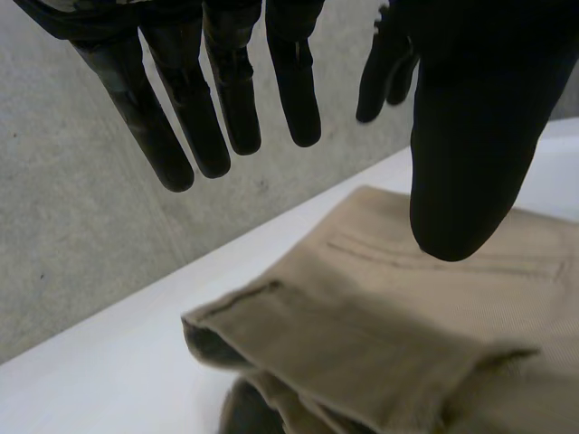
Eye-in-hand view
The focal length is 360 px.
### How much distance separates the camera from the point at [132, 288] in centimetres?
66.6

### Quick one: depth of the point at [364, 42] in centimetres?
83.6

### Tell me how far into the scene the point at [94, 104] sits, measured from the camera. Measure in centimetres.
60.7

### Report the depth value at the point at [7, 224]. Measure in centimetres.
57.0

### How far from the camera would you say the point at [255, 74] is in centimetres?
72.8

### Tell me how far into the scene the point at [405, 107] sits, measured from the camera. Measure in centimetres.
91.5

### Quick one: depth of the point at [39, 312] in centimetres?
60.3

### Roughly how far is the point at [39, 312] from the point at [364, 42] in the actual scene in centimetres?
86.9

